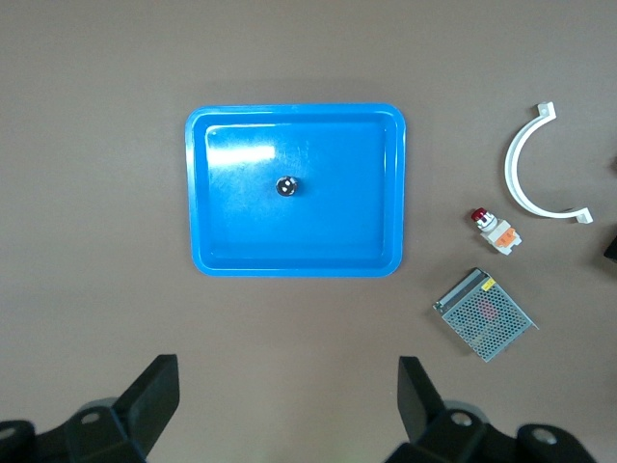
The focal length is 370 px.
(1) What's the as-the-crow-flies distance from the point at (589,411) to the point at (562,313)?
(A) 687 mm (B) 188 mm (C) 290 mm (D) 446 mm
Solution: (B) 188 mm
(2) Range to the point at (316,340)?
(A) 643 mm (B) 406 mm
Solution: (A) 643 mm
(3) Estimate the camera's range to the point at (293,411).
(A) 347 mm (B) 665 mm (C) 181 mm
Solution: (B) 665 mm
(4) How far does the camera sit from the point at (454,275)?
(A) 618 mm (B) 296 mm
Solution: (A) 618 mm
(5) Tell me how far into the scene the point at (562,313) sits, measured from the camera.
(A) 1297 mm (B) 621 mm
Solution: (B) 621 mm
